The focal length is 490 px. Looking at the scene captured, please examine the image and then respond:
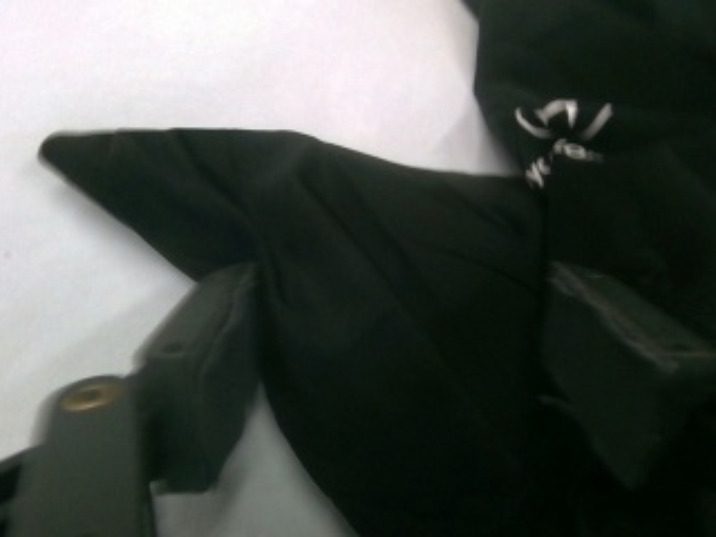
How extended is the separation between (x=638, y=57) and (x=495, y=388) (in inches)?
5.34

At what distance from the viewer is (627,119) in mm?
162

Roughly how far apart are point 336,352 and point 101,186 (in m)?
0.057

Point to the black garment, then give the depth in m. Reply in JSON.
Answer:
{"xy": [408, 370], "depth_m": 0.094}

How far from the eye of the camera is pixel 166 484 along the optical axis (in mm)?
68

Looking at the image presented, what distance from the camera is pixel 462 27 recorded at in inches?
7.18

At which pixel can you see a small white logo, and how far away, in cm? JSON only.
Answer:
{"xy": [558, 128], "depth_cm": 15.5}

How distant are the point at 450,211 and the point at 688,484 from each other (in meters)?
0.079

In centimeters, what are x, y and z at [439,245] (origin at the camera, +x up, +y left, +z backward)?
(0.6, -2.0, -12.0)

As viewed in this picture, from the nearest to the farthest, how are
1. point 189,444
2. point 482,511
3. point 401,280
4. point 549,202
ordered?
point 189,444 → point 482,511 → point 401,280 → point 549,202

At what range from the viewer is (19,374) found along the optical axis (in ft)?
0.310

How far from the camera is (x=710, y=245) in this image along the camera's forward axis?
0.134 meters

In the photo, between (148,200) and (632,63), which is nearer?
(148,200)

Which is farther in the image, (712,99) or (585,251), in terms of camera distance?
(712,99)

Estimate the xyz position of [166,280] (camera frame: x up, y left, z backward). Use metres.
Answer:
(-0.002, 0.037, -0.093)

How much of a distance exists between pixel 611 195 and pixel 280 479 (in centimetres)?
12.2

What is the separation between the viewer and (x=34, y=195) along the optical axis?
112 millimetres

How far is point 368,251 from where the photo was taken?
0.369 ft

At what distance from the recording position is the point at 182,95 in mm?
136
